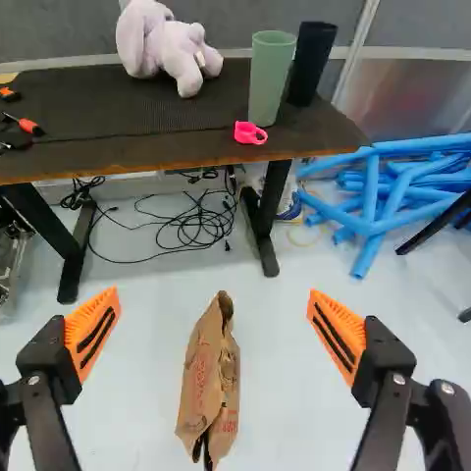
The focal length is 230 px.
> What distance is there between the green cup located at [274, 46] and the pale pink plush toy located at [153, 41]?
Approx. 40.0 centimetres
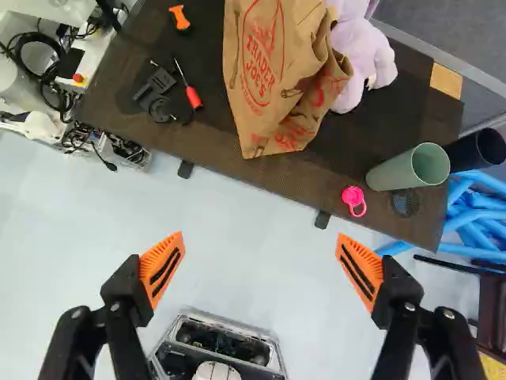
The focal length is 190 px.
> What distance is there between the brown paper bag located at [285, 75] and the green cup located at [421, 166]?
Approx. 40.2 centimetres
